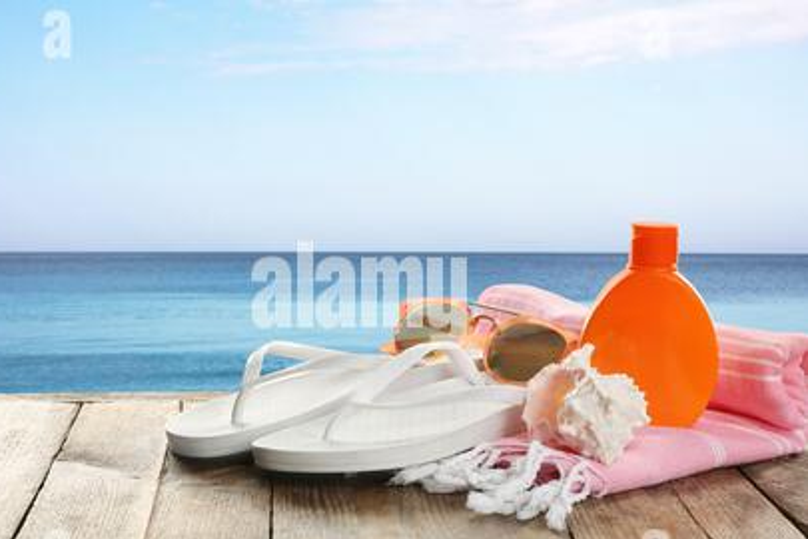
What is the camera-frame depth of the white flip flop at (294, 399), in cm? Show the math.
Opposite edges: (175, 454), (383, 353)
True size parallel to the image plane ≈ 24.2 cm
Size in the image = sqrt((383 - 175)^2 + (454 - 353)^2) = 231 px
Focal length ≈ 1080 px
Depth = focal length * true size / size in the image = 1080 * 24.2 / 231 = 113.1 cm
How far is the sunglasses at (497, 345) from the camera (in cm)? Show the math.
Opposite edges: (399, 311), (568, 354)
True size parallel to the image plane ≈ 20.0 cm
Size in the image = sqrt((568 - 399)^2 + (354 - 311)^2) = 174 px
Depth = focal length * true size / size in the image = 1080 * 20.0 / 174 = 124.1 cm
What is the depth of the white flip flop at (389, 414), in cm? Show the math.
Opposite edges: (264, 469), (507, 384)
True size parallel to the image plane ≈ 25.0 cm
Size in the image = sqrt((507 - 264)^2 + (469 - 384)^2) = 257 px
Depth = focal length * true size / size in the image = 1080 * 25.0 / 257 = 105.1 cm
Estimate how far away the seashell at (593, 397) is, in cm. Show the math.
Opposite edges: (536, 374), (624, 451)
True size parallel to the image plane ≈ 11.1 cm
Size in the image = sqrt((624 - 536)^2 + (451 - 374)^2) = 117 px
Depth = focal length * true size / size in the image = 1080 * 11.1 / 117 = 102.5 cm
